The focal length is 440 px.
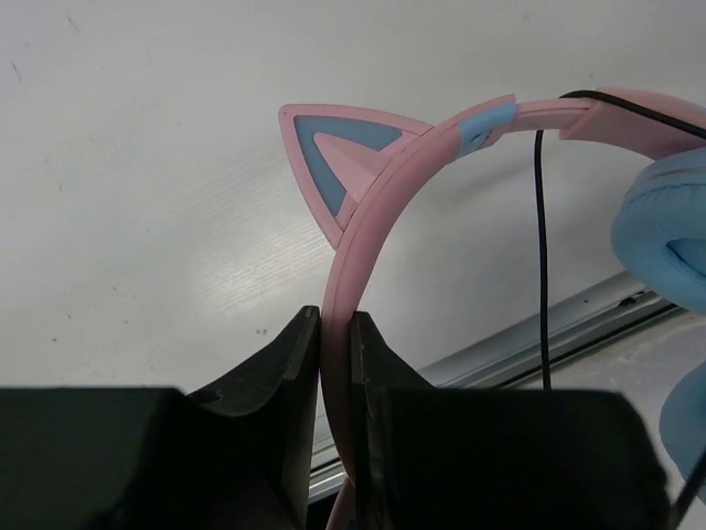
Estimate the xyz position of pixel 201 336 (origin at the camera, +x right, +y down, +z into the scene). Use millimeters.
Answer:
(-126, 56, 359)

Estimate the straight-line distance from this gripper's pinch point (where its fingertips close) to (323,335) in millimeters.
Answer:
16

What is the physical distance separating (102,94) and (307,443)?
36.3 cm

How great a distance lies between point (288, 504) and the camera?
0.080 meters

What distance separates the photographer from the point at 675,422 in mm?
172

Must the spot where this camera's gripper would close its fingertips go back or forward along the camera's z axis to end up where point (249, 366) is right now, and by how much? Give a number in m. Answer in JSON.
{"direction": "back", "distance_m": 0.055}

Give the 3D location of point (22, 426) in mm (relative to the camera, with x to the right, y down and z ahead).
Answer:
(-25, 12, 33)

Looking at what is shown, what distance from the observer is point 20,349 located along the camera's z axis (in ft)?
1.250

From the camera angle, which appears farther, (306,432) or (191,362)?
(191,362)

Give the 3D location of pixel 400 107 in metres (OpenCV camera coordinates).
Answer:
(0.036, -0.121, 0.324)

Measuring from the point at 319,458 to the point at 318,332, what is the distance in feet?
0.877

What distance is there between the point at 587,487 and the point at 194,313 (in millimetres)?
360

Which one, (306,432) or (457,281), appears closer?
(306,432)

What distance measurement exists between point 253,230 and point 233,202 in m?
0.027

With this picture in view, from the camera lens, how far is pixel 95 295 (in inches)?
14.47

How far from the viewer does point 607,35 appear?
0.990 ft

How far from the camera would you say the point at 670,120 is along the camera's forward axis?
0.141 metres

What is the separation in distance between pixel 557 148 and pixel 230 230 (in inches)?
10.08

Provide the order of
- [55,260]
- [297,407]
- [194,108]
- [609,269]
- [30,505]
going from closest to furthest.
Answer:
[30,505]
[297,407]
[609,269]
[194,108]
[55,260]

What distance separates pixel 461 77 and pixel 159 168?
247 millimetres

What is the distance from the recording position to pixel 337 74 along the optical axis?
327 mm

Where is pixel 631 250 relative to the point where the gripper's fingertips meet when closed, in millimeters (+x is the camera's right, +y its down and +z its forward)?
(117, -24, 21)

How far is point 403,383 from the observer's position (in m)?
0.084

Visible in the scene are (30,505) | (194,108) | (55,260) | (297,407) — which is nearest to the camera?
(30,505)

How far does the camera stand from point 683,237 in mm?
154

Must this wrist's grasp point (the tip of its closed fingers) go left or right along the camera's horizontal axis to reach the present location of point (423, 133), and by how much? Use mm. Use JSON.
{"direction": "right", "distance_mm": 30}

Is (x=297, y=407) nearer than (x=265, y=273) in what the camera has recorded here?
Yes
